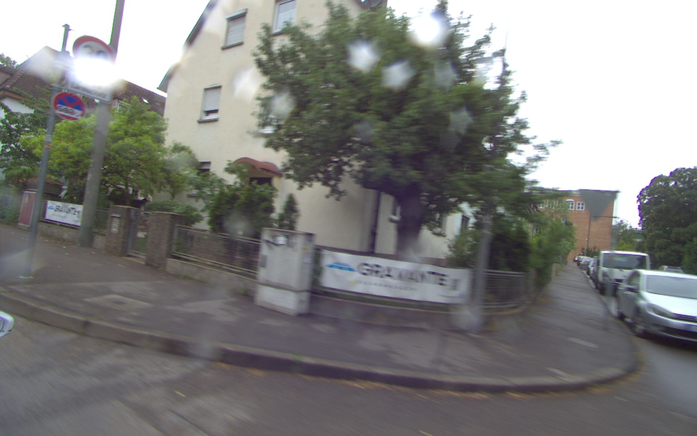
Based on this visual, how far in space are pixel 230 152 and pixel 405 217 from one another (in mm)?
7890

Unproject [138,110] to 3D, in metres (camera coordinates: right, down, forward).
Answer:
(-6.50, -3.46, 10.98)

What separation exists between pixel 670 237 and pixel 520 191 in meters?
68.4

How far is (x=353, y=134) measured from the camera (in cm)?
527

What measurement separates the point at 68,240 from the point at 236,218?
6618mm

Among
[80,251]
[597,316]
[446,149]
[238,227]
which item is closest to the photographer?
[446,149]

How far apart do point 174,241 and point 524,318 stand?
7392mm

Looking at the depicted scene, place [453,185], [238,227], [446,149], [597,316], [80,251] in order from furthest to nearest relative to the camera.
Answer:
[597,316] → [80,251] → [238,227] → [446,149] → [453,185]

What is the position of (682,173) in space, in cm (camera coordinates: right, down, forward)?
(5078, -797, 5477)

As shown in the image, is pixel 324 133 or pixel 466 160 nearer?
pixel 324 133

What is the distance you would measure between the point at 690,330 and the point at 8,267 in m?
12.4

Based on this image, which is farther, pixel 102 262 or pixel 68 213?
pixel 68 213

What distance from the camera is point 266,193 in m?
7.08

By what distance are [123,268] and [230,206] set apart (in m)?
2.46

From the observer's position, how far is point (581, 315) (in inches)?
376

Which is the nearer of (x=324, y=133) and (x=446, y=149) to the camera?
(x=324, y=133)

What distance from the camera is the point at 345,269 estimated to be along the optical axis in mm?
5582

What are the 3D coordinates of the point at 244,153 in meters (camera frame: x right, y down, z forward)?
(-3.55, -2.40, 12.10)

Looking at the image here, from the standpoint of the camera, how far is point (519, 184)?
21.9 ft

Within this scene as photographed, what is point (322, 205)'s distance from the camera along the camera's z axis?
33.4 feet

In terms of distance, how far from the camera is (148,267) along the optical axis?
7604mm

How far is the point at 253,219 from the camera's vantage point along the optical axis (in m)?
6.60

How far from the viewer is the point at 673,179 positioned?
55.6m
